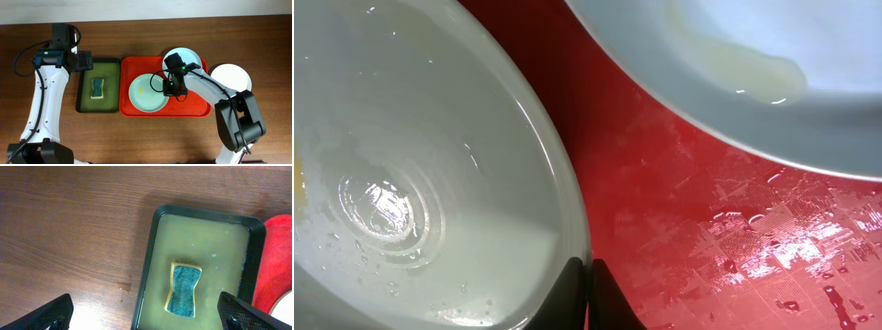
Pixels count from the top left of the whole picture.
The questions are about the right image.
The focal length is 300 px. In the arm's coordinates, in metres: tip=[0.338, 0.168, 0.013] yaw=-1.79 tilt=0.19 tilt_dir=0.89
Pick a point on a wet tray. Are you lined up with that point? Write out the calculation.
Wet tray: pixel (708, 211)
Going straight down, the gripper lands at: (592, 245)
Error right in the picture ~ 0.039 m
Error up in the picture ~ 0.018 m
Picture right, in the arm's axes = (cos(yaw), sin(yaw)) = (cos(-1.79), sin(-1.79)) = (-0.217, -0.976)
Picture up, in the arm's axes = (-sin(yaw), cos(yaw)) = (0.976, -0.217)
Move = error right * picture right + error up * picture up = 0.039 * (-0.217, -0.976) + 0.018 * (0.976, -0.217) = (0.009, -0.042) m
Target = tip + move = (0.338, 0.168) + (0.009, -0.042) = (0.347, 0.126) m
Distance to move = sqrt(0.009**2 + (-0.042)**2) = 0.043 m
Lined up (within 0.02 m)? 0.043 >= 0.02, so no
